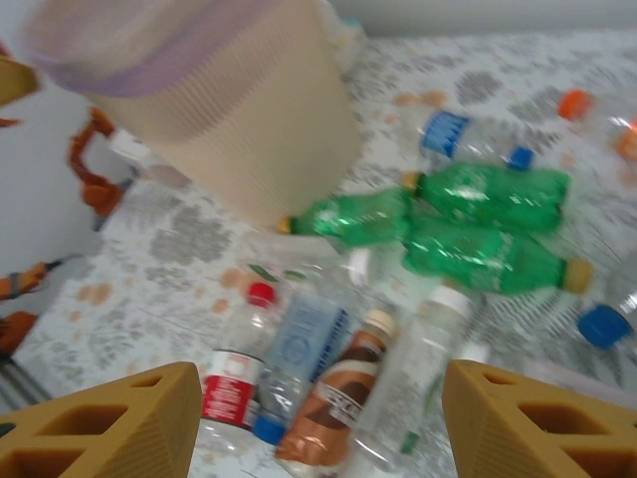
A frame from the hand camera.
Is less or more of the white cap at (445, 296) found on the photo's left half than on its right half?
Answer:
less
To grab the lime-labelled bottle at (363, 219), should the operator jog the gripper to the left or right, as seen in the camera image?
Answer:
right
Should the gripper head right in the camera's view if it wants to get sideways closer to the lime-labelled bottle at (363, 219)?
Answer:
yes
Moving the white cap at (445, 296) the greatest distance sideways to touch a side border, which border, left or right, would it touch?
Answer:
left
